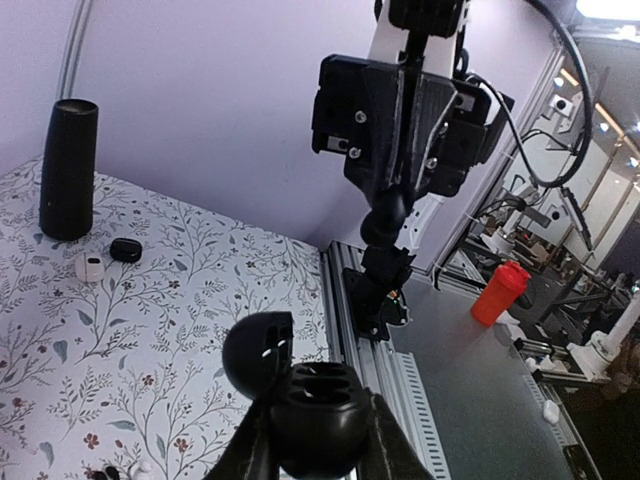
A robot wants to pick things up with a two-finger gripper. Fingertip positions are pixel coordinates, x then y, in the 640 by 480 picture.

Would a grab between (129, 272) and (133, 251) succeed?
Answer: No

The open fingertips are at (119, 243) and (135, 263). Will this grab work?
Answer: Yes

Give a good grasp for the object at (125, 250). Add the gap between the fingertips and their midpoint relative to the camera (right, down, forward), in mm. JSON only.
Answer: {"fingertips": [[106, 244], [148, 261]], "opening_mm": 79, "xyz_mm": [-306, 28, 491]}

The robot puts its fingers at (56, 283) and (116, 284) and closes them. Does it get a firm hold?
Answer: No

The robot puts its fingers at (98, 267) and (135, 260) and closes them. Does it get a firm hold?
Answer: No

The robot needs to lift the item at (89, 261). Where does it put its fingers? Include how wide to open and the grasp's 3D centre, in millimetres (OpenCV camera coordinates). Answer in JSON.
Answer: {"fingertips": [[69, 274], [108, 269]], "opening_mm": 63, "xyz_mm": [-332, 54, 420]}

